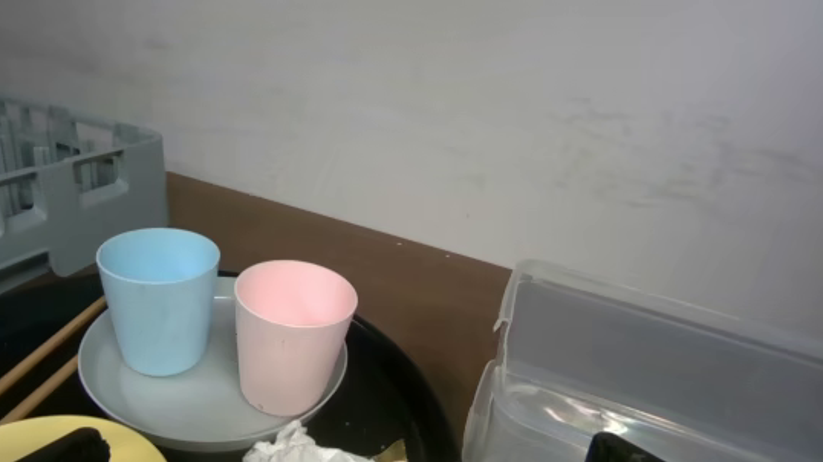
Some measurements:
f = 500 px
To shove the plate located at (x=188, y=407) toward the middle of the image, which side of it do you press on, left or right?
left
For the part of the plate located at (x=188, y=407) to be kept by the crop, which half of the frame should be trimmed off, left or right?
right
